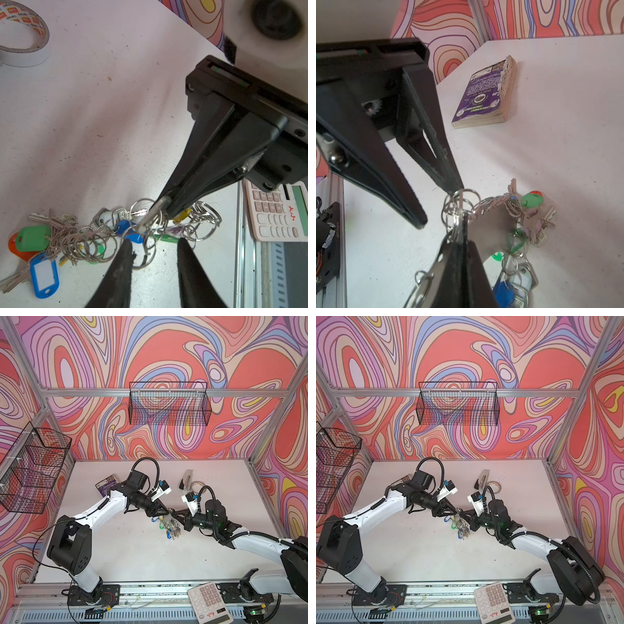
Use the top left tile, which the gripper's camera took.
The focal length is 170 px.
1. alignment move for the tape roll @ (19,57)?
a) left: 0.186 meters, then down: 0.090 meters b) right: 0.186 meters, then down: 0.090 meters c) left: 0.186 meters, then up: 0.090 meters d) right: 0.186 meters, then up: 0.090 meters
c) left: 0.186 meters, then up: 0.090 meters
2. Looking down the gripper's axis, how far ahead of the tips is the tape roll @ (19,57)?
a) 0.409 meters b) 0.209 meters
b) 0.209 meters
